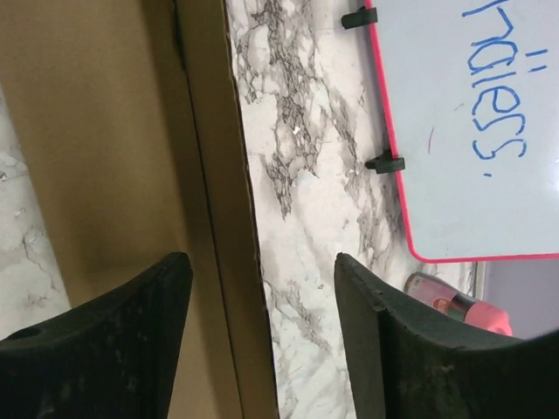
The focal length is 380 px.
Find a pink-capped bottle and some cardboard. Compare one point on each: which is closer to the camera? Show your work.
Pink-capped bottle: at (425, 287), depth: about 49.0 cm
Cardboard: at (113, 69), depth: about 13.0 cm
Depths: 13.0 < 49.0
Closer: cardboard
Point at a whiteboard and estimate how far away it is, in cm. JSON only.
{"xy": [513, 85], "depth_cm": 34.4}
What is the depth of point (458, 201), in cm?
41.2
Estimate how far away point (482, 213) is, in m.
0.41
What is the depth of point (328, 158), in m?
0.41
